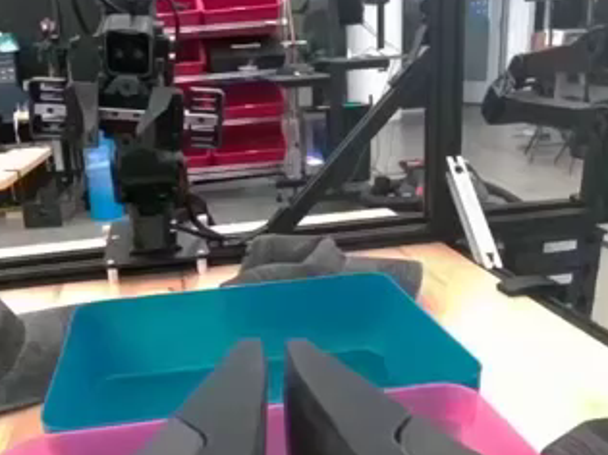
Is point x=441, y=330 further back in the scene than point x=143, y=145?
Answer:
No
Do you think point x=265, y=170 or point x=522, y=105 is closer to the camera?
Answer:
point x=522, y=105
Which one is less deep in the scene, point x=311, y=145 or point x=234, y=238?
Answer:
point x=234, y=238
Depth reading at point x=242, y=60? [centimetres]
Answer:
435.7
